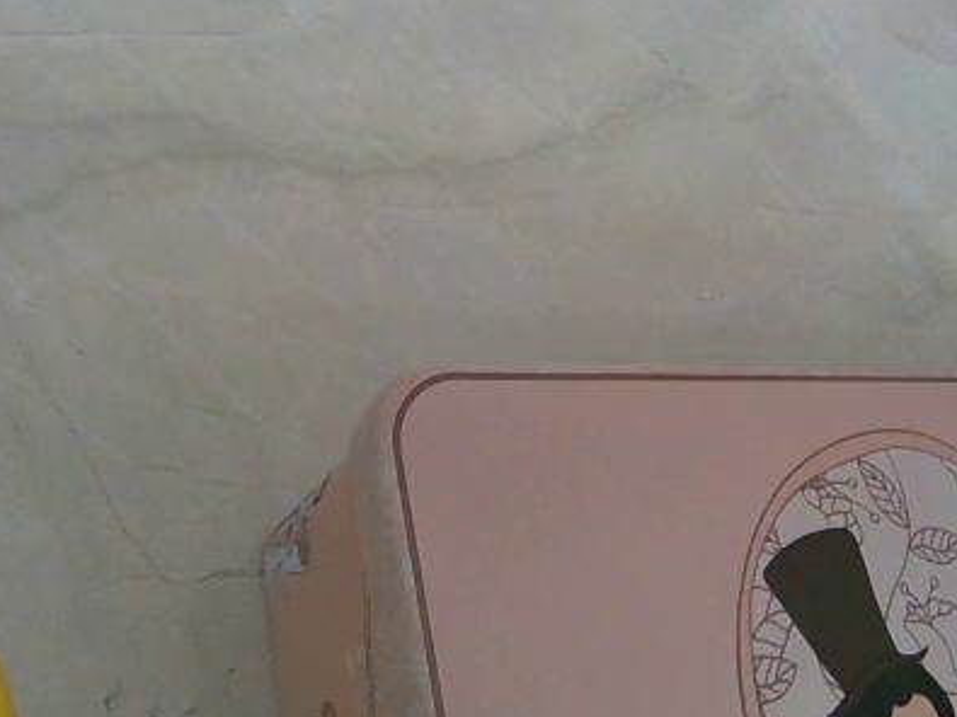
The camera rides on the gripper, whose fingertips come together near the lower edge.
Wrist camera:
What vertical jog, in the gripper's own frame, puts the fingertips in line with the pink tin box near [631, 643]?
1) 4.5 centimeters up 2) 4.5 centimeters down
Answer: 2
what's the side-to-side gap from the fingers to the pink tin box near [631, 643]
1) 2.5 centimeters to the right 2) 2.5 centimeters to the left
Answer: 1
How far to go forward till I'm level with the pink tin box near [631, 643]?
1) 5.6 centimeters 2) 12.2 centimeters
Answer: 1
